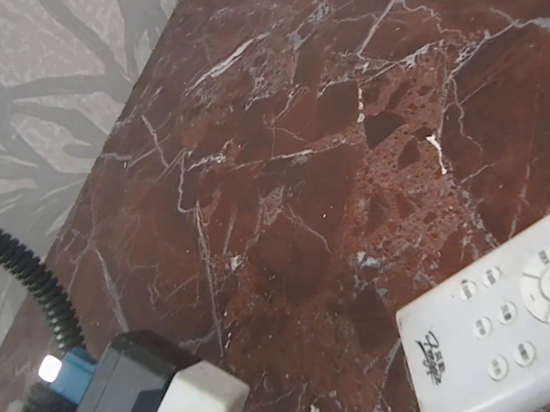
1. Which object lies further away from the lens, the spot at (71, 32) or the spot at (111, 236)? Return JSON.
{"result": "spot at (71, 32)"}
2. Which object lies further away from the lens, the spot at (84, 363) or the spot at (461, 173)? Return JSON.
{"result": "spot at (461, 173)"}
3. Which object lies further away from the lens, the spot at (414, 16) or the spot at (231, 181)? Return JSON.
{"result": "spot at (231, 181)"}
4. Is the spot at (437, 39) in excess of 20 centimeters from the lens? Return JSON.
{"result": true}
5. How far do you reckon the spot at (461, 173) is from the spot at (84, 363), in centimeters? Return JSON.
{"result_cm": 17.9}
